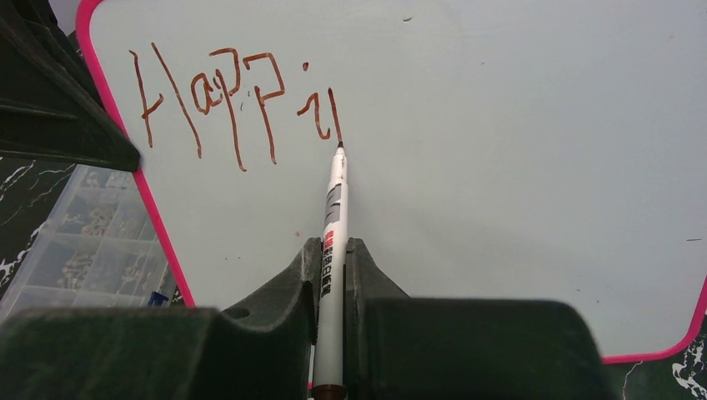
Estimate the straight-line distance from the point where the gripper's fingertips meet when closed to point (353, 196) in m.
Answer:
0.06

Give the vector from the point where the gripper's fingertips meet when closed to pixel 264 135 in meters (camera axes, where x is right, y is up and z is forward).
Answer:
(-0.040, 0.054, 0.043)

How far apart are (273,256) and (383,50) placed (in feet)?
0.44

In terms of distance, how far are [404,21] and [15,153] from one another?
0.643ft

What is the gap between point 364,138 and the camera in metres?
0.19

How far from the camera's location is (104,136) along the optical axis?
0.18 metres

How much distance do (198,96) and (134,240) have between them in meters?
0.21

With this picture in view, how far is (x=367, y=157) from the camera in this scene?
7.75 inches

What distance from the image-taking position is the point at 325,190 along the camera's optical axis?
0.20 meters

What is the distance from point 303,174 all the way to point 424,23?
0.10 meters

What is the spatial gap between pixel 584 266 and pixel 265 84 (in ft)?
0.72

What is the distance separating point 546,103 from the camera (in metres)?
0.18

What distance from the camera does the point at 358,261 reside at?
111 millimetres

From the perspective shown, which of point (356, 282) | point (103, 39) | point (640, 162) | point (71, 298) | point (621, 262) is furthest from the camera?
point (71, 298)

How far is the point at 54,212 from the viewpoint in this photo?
34.8cm

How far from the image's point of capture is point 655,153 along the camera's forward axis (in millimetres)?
195

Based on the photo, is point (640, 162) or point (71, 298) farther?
point (71, 298)

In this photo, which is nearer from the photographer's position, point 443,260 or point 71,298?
point 443,260

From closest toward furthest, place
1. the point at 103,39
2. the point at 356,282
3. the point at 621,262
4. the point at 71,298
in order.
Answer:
the point at 356,282 → the point at 103,39 → the point at 621,262 → the point at 71,298

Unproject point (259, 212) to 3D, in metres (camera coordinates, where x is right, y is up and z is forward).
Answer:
(-0.055, -0.005, 0.211)

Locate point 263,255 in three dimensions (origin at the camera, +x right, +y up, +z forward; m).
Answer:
(-0.056, -0.032, 0.224)

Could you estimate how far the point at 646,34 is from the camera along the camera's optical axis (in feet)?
0.57

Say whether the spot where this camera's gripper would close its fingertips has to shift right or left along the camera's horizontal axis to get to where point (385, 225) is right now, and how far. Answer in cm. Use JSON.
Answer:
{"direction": "right", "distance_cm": 2.7}

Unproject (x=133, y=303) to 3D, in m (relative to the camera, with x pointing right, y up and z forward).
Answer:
(-0.185, -0.084, 0.300)

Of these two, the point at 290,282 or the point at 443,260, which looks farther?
the point at 443,260

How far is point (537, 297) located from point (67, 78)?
0.29 meters

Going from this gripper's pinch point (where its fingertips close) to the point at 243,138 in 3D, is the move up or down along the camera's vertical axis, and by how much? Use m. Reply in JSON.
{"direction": "up", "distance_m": 0.052}
